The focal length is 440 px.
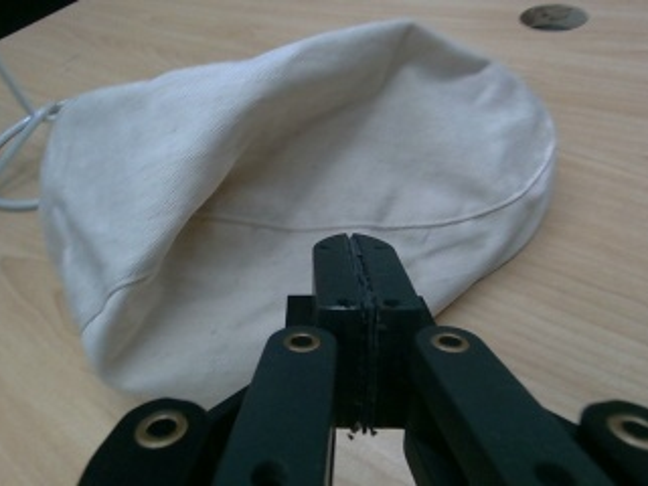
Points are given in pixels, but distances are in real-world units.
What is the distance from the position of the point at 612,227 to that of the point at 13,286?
0.312 metres

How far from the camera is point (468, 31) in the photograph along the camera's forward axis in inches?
14.12

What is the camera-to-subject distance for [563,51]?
0.320 m

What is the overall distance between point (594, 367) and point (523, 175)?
0.088m

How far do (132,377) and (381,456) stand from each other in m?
0.096

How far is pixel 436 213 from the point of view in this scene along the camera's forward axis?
0.198 metres

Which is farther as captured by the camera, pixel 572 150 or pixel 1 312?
pixel 572 150

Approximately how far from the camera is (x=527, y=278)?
0.654 ft

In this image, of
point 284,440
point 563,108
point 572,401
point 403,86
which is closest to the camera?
point 284,440

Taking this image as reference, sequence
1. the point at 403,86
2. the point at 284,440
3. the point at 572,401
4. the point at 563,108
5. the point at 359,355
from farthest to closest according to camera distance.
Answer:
the point at 563,108 → the point at 403,86 → the point at 572,401 → the point at 359,355 → the point at 284,440

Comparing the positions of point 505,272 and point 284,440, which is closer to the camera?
point 284,440

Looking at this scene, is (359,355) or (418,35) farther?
(418,35)

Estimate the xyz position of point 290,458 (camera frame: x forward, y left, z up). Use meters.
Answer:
(0.048, 0.004, -0.024)

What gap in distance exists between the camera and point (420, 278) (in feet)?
0.628

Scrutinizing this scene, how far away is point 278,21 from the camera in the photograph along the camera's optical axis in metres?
0.424

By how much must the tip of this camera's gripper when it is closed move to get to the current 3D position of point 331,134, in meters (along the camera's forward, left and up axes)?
(0.072, 0.003, 0.052)

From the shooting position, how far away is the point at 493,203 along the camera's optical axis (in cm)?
20.1

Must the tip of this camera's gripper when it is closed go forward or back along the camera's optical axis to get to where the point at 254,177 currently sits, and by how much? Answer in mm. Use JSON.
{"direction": "forward", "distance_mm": 66}

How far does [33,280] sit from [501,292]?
0.797ft

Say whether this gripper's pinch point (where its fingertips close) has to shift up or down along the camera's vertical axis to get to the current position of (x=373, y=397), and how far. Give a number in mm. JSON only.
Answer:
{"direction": "down", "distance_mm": 22}

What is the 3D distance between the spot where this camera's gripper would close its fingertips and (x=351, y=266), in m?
0.016

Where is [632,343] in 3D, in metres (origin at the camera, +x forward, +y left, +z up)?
(0.174, -0.121, -0.039)

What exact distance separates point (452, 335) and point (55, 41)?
56.2 cm

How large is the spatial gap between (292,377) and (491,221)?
0.531 ft

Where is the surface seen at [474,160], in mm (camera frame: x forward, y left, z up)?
(201, -68, 37)

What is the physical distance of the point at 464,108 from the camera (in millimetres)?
204

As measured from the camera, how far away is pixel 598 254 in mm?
204
